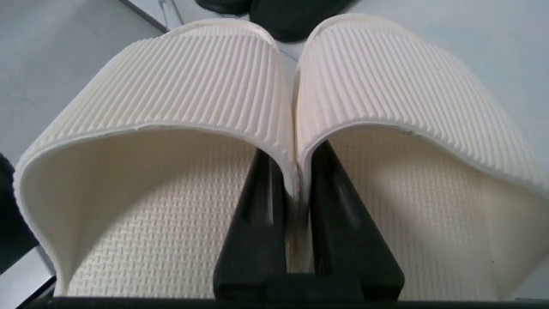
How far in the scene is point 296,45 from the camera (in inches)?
12.50

